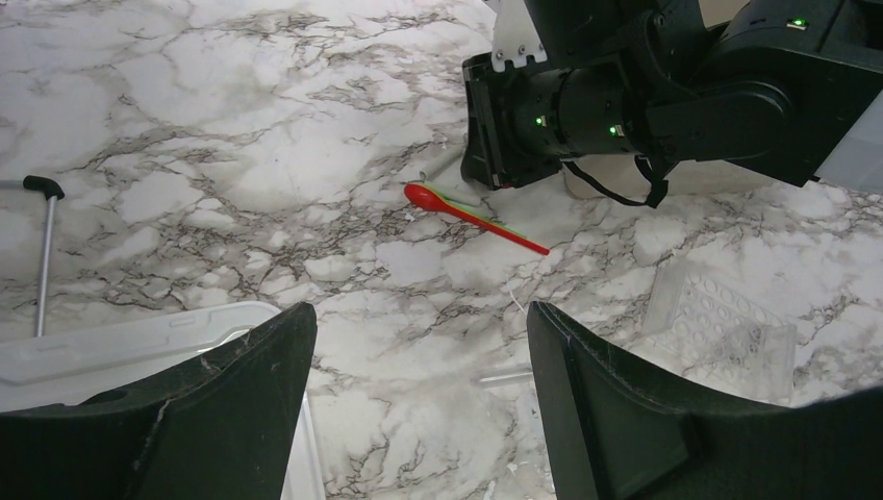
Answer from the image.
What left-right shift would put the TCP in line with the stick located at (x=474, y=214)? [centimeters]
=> right by 3.5
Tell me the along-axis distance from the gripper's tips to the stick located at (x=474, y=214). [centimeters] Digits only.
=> 21.5
